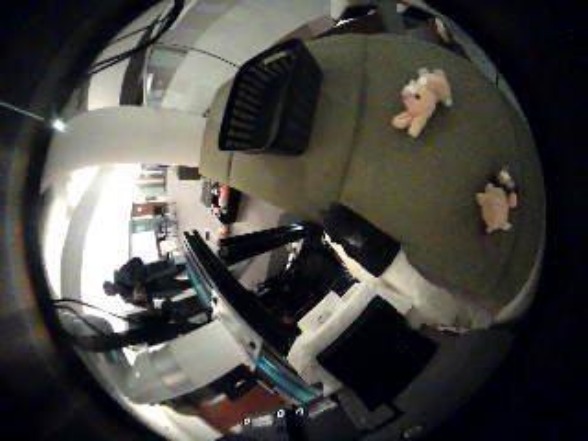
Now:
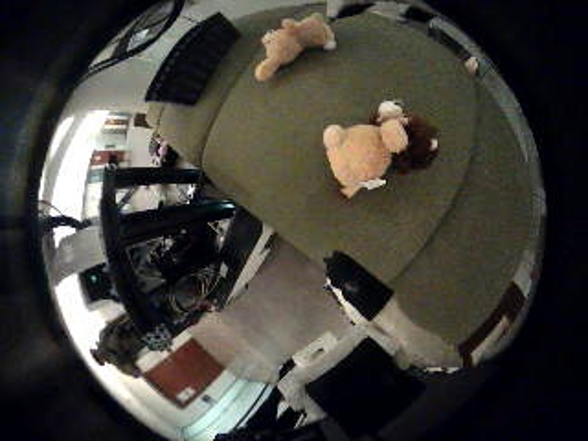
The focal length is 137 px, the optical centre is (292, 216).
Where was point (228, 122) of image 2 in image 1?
[374, 177]
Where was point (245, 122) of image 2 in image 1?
[398, 178]
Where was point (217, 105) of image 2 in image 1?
[345, 157]
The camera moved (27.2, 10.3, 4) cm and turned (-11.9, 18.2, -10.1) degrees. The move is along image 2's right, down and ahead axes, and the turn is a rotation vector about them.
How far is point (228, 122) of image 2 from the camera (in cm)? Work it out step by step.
Same point in image 1: (374, 177)
Lens distortion: too large to triangulate
Depth by eye ≈ 27.7 cm
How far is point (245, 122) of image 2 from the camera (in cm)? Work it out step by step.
Same point in image 1: (398, 178)
Lens distortion: too large to triangulate
Depth by eye ≈ 26.1 cm
